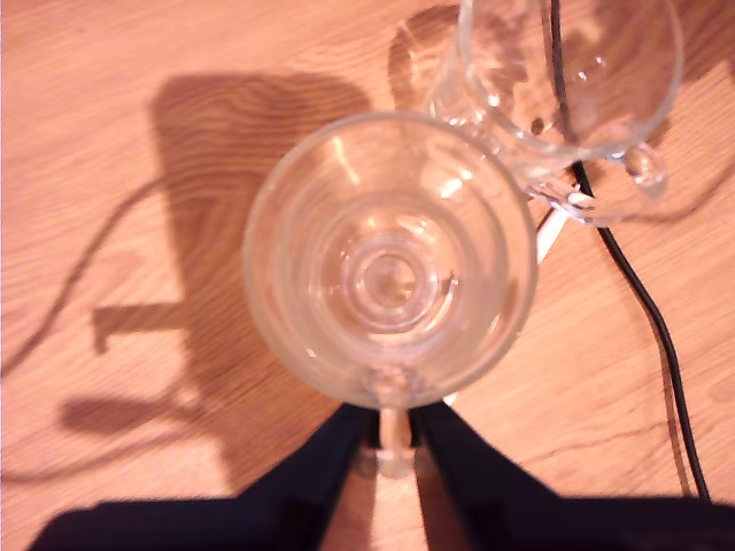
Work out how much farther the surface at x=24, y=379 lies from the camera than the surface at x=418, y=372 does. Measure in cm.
9.7 cm
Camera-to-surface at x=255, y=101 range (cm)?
23.6 cm
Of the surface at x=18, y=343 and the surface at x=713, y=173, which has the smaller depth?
the surface at x=18, y=343
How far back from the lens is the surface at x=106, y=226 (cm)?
22.5 cm
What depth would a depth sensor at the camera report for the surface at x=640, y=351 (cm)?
25.5 cm
